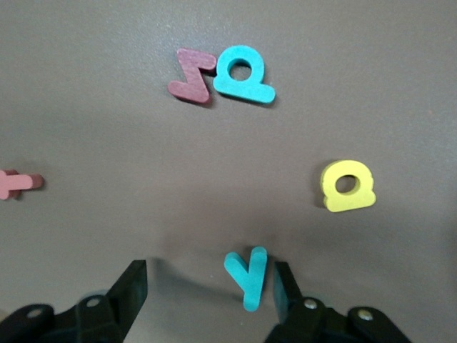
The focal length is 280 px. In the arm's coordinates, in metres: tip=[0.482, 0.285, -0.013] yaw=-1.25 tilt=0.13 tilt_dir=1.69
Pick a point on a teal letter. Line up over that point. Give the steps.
Teal letter: at (243, 73)
Going straight down, the gripper lands at: (212, 273)
Error right in the image ≈ 0.019 m
Error up in the image ≈ 0.113 m
Image right, in the arm's axes = (cos(yaw), sin(yaw)) = (cos(-1.25), sin(-1.25)) = (0.315, -0.949)
Image up, in the arm's axes = (-sin(yaw), cos(yaw)) = (0.949, 0.315)
Move = error right × image right + error up × image up = 0.019 × (0.315, -0.949) + 0.113 × (0.949, 0.315) = (0.113, 0.018) m
New position = tip + move = (0.482, 0.285) + (0.113, 0.018) = (0.595, 0.303) m
Length of the move = √(0.113² + 0.018²) = 0.114 m
Lined up before the move (within 0.02 m)? 0.114 ≥ 0.02, so no
